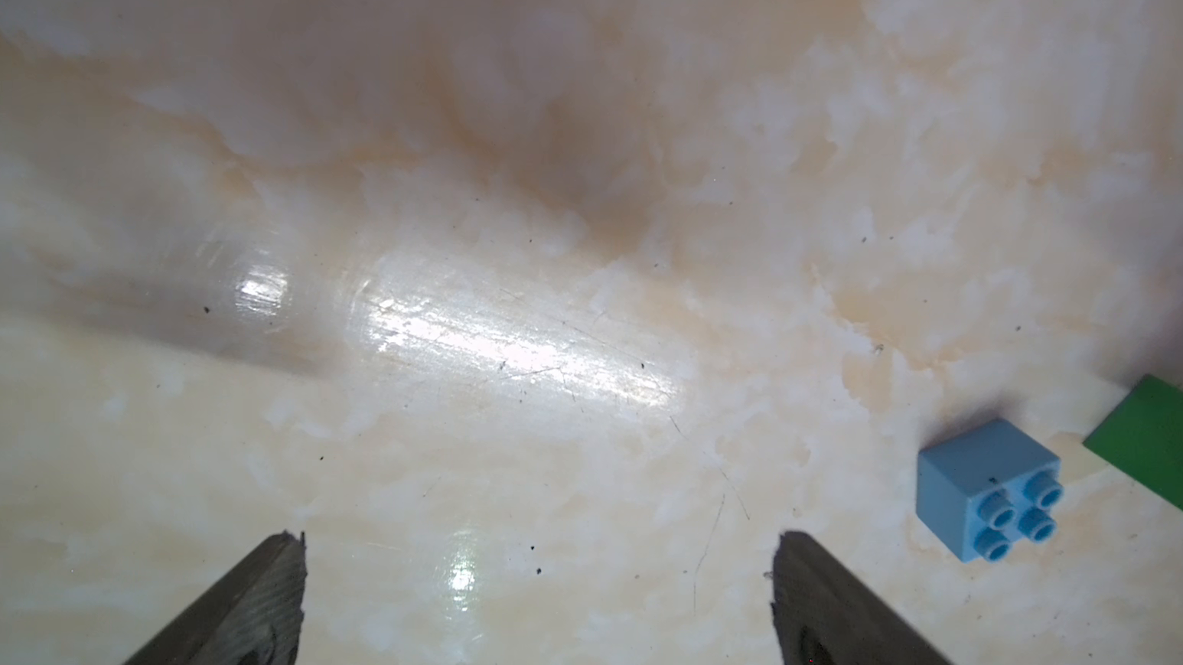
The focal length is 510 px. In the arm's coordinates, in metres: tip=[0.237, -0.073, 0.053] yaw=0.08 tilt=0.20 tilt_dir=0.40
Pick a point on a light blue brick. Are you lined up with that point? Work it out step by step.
Light blue brick: pixel (989, 500)
Spot straight below the gripper: (498, 416)
Error right in the picture ≈ 0.149 m
Error up in the picture ≈ -0.038 m
Picture right, in the arm's axes = (cos(yaw), sin(yaw)) = (cos(0.08), sin(0.08)) = (0.997, 0.080)
Picture up, in the arm's axes = (-sin(yaw), cos(yaw)) = (-0.080, 0.997)
Move = error right × picture right + error up × picture up = 0.149 × (0.997, 0.080) + (-0.038) × (-0.080, 0.997) = (0.152, -0.026) m
New position = tip + move = (0.237, -0.073) + (0.152, -0.026) = (0.389, -0.099) m
Distance to move = √(0.152² + (-0.026)²) = 0.154 m
Lined up (within 0.02 m)? 0.154 ≥ 0.02, so no
